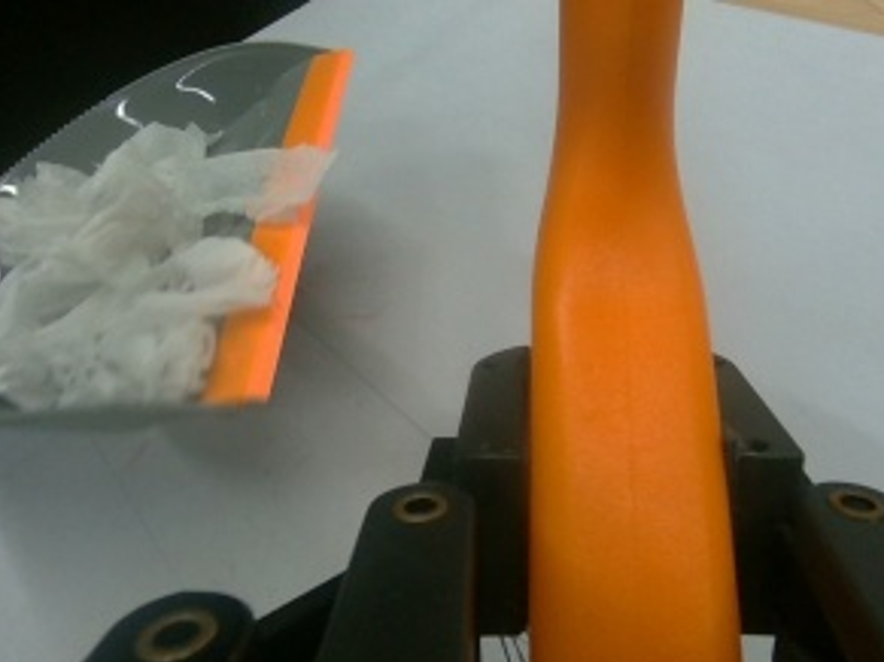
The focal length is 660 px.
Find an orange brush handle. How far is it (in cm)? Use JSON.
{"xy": [636, 636], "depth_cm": 6.9}
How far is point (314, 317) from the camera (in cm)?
28.4
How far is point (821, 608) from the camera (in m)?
0.064
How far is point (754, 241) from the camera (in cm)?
26.3
